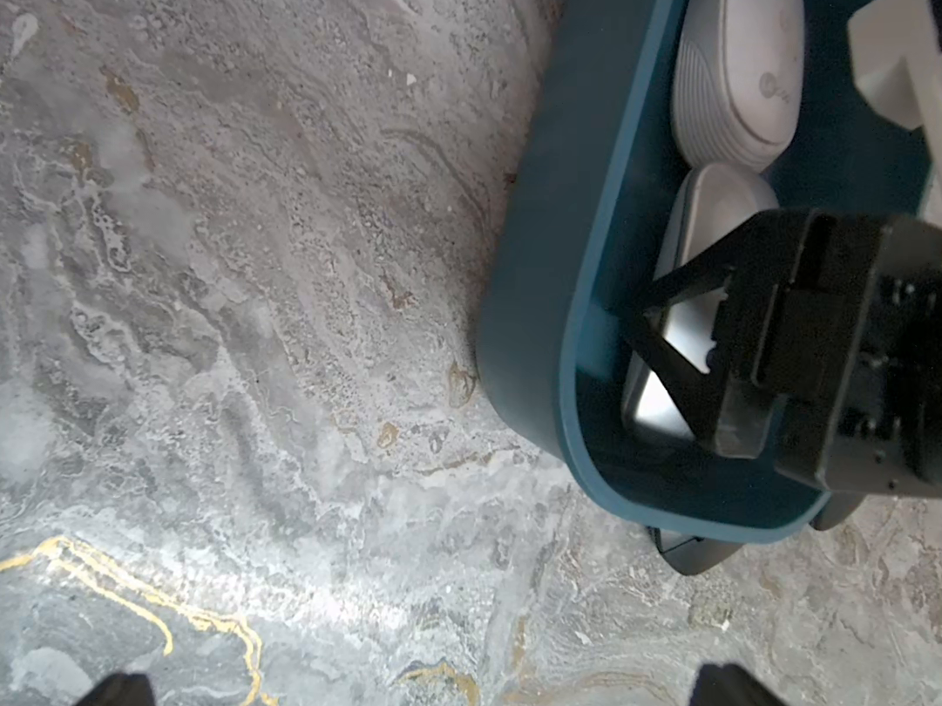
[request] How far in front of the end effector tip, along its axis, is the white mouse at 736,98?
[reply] About 17.0 centimetres.
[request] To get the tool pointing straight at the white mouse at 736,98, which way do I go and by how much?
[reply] Right: 11.6 centimetres / up: 7.0 centimetres.
